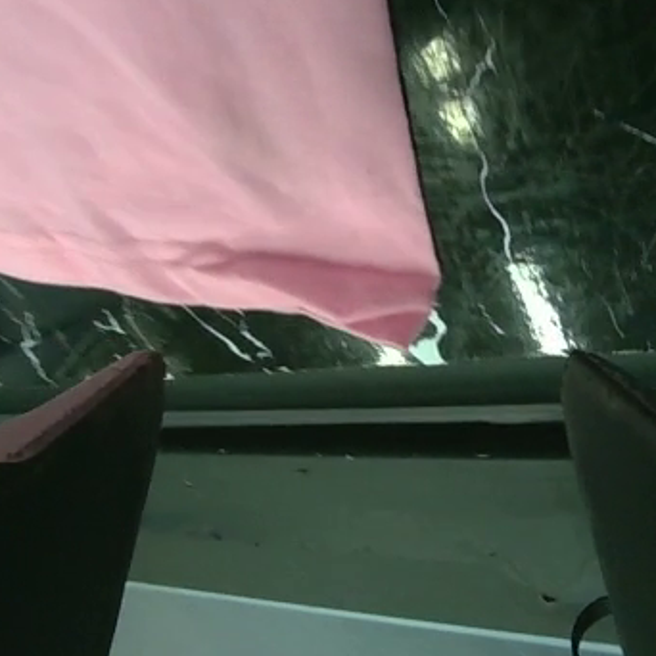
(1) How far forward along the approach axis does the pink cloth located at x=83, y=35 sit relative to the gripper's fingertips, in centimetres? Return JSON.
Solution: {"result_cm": 7.1}
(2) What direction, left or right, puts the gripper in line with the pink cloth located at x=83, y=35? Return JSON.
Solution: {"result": "left"}
